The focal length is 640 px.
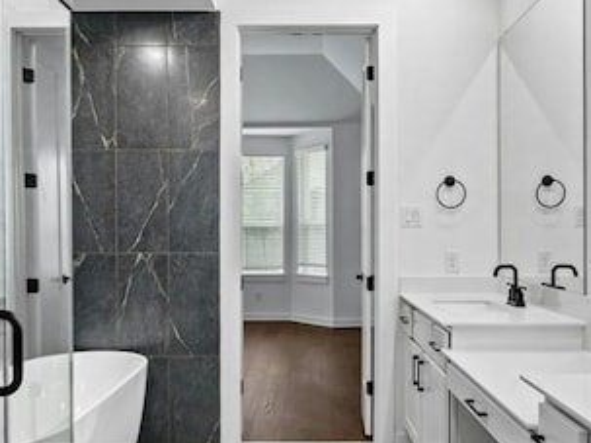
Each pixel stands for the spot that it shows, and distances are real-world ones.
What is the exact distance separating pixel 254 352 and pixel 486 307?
3542 mm

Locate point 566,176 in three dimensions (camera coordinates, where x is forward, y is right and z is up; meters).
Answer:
(2.76, 1.17, 0.19)

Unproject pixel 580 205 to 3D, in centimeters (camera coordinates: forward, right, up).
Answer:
(263, 117, 6)

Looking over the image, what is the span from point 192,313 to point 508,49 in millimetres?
2255

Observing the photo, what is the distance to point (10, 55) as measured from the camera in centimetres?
162

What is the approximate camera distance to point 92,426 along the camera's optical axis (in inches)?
102

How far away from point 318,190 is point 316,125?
79cm

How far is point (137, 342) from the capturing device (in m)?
3.61

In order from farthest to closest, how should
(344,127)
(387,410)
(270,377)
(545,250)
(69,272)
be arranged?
(344,127) → (270,377) → (387,410) → (545,250) → (69,272)

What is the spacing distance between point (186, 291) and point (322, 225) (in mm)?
4461

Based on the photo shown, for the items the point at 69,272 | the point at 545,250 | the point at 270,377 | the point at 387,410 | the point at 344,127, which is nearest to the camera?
the point at 69,272

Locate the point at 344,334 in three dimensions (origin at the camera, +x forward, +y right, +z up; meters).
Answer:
(7.32, 0.56, -1.30)

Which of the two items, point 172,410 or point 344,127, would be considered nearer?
point 172,410

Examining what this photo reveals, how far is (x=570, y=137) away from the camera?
8.91ft

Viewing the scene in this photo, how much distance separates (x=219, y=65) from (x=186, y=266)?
3.71 feet

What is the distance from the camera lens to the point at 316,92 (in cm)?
741

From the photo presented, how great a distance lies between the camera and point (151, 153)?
11.9 ft

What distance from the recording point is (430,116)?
3.63 meters

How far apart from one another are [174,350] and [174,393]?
9.5 inches

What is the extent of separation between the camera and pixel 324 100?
295 inches

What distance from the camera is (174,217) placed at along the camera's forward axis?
3607 mm

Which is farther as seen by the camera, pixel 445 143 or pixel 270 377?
pixel 270 377

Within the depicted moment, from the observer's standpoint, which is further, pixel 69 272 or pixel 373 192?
pixel 373 192
